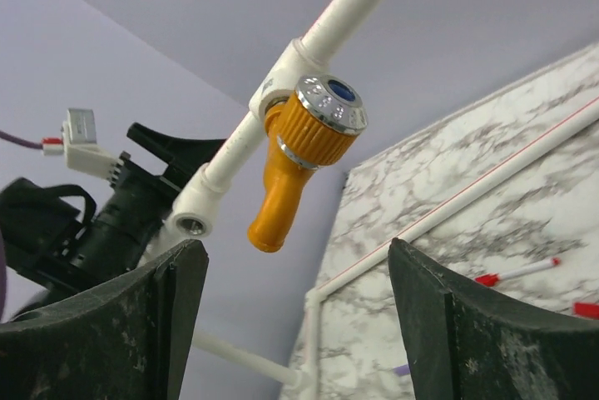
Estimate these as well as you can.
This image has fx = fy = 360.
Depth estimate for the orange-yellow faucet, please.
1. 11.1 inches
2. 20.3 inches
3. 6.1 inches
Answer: 3
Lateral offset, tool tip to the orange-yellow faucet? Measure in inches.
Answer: right: 0.3 inches
